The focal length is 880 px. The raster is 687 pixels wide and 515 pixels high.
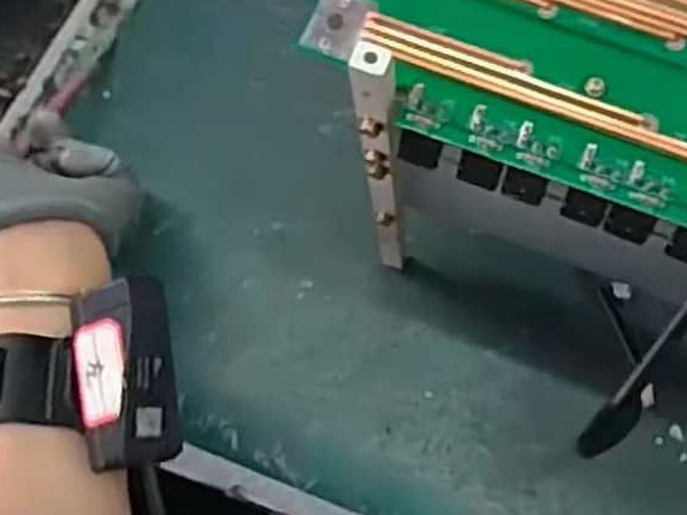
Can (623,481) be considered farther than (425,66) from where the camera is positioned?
Yes

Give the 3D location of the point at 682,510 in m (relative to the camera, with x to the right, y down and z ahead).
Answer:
(0.181, 0.133, 0.468)

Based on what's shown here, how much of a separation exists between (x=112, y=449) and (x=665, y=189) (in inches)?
8.77

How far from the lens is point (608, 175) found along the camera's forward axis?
0.944 ft

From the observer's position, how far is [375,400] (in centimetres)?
49.9

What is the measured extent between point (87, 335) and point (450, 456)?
0.21 metres

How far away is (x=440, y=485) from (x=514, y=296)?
4.38 inches

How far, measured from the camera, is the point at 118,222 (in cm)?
44.5

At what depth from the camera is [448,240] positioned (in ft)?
1.65

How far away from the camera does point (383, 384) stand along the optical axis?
0.50m

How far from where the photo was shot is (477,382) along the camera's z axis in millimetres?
497

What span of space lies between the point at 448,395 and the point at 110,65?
29.9 centimetres

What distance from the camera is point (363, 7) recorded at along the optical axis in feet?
1.02

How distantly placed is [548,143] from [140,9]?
380mm

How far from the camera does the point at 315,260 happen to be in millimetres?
523

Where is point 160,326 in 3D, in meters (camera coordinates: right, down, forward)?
(-0.071, 0.026, 0.364)

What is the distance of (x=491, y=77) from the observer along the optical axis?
0.983ft

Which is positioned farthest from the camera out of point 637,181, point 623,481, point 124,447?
point 623,481

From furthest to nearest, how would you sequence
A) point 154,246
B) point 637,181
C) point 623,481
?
point 154,246, point 623,481, point 637,181

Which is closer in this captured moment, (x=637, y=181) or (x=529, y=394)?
(x=637, y=181)

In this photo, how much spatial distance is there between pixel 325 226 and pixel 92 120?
6.32 inches

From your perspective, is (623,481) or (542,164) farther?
(623,481)

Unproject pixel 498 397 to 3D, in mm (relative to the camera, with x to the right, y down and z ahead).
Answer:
(87, 76, 492)
